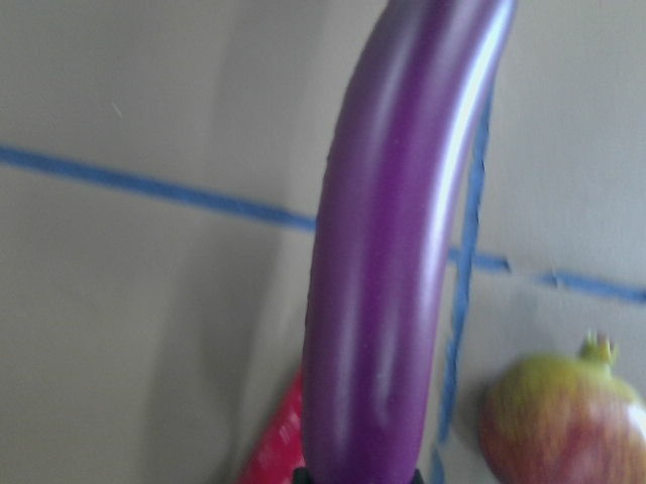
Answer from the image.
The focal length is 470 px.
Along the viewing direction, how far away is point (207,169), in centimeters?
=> 25 cm
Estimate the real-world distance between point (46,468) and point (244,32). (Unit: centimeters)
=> 25 cm
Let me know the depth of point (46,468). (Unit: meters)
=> 0.23 m
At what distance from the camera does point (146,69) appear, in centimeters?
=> 26 cm
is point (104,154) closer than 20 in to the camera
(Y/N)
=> Y
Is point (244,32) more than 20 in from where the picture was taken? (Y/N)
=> N
